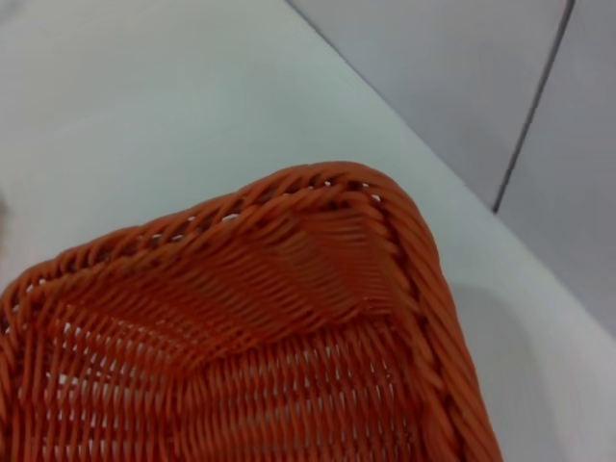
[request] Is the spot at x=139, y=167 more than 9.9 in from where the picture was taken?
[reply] Yes
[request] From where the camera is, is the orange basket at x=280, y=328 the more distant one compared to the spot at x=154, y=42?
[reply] No
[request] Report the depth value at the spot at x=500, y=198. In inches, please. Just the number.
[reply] 13.3
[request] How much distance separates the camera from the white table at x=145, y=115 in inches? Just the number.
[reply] 16.2
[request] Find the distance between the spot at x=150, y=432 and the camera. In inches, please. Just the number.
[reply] 11.5
